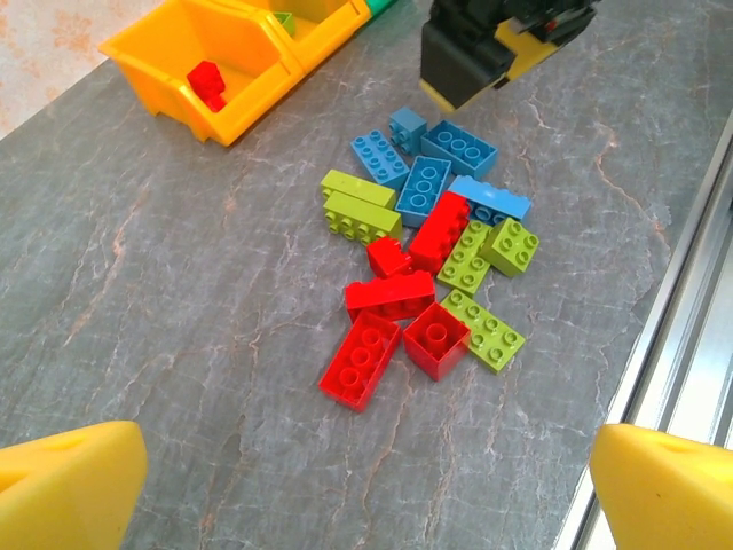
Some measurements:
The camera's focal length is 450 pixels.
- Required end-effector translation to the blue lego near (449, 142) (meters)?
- 0.074 m right, then 0.003 m up, then 0.352 m forward.
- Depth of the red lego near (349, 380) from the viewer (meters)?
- Approximately 0.310 m.
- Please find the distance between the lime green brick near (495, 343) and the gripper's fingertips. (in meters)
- Approximately 0.242 m.
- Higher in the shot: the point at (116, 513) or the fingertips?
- The fingertips.
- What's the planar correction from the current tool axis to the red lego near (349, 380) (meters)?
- 0.012 m left, then 0.128 m down.
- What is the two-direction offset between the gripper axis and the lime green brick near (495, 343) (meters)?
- 0.090 m right, then 0.108 m down.
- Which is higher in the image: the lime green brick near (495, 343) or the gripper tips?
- The lime green brick near (495, 343).
